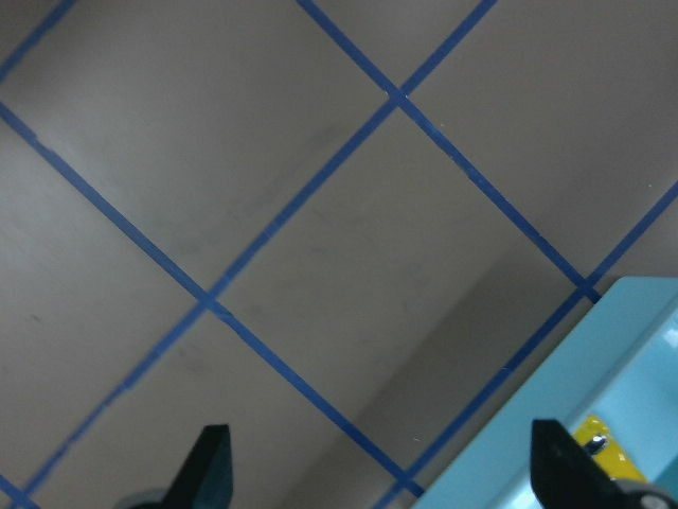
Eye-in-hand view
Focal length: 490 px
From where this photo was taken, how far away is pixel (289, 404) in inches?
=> 17.2
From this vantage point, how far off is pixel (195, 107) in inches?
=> 16.3
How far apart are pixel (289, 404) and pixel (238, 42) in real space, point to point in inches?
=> 12.3
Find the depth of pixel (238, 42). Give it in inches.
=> 16.2
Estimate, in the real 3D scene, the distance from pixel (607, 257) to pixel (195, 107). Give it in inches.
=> 15.1
